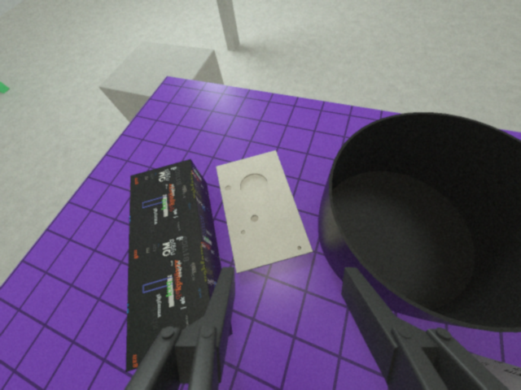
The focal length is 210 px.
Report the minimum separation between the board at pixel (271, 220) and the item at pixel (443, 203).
1.4cm
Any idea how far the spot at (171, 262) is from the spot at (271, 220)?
14.7cm
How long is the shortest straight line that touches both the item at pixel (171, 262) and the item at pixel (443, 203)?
14.0cm
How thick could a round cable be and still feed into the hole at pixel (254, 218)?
1.2cm
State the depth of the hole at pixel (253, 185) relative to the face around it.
0.5cm
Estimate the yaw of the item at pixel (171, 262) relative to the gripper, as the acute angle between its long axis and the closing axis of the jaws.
75 deg
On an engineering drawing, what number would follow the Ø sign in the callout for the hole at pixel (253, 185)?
4.7cm
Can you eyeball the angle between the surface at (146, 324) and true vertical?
90 deg
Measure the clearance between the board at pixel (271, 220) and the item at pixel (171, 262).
2.1cm
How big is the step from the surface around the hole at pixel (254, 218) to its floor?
0.6cm
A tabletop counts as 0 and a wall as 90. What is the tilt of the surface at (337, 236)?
89 deg
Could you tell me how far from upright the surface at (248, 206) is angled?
90 deg
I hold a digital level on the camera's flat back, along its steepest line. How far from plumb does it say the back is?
63 deg
